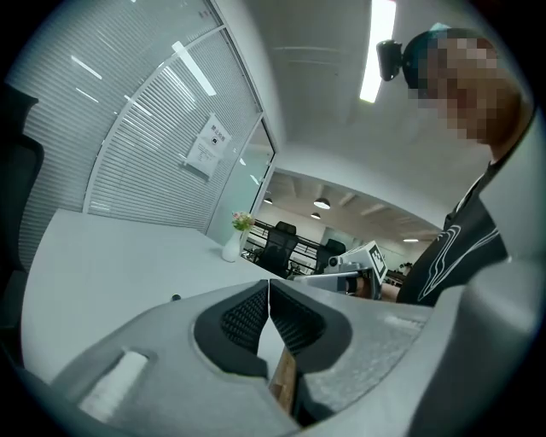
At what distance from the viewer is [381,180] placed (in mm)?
2069

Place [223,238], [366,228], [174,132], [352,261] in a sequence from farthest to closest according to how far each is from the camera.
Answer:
[366,228], [223,238], [174,132], [352,261]

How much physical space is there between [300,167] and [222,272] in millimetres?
2423

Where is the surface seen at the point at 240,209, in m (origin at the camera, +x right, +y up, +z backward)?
(-0.509, 0.118, -2.016)

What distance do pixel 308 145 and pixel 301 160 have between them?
1.389 feet

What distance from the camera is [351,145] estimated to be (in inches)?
91.76

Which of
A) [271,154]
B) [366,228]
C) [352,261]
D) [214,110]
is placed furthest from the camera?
[366,228]

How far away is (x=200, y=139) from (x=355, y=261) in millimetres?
1255

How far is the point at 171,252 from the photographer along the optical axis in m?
0.542

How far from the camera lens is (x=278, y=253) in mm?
2046

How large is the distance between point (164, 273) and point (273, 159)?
101.71 inches

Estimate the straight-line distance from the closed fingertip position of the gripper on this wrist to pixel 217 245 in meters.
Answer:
0.969

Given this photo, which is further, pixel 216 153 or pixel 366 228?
pixel 366 228

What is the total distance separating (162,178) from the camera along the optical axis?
0.741m

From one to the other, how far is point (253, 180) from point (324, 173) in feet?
4.514

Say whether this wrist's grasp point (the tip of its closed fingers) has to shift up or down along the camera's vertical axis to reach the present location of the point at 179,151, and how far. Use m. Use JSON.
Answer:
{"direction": "up", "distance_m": 0.549}

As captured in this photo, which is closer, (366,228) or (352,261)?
(352,261)

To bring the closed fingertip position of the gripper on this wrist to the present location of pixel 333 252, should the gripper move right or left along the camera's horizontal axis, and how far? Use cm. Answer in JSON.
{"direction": "right", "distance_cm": 98.9}

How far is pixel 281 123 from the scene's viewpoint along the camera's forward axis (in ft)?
7.059

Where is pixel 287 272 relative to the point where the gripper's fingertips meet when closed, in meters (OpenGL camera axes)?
(0.237, -0.812, -1.781)

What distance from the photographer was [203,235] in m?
1.056

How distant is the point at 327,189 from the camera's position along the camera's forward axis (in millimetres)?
4517

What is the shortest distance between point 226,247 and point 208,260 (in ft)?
0.467

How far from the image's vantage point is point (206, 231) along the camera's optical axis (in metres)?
1.367

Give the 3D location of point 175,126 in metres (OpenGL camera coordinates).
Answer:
(-0.684, 0.639, -0.671)

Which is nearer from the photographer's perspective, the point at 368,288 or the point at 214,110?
the point at 368,288

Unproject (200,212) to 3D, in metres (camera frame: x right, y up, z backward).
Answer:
(-0.725, 0.048, -1.199)
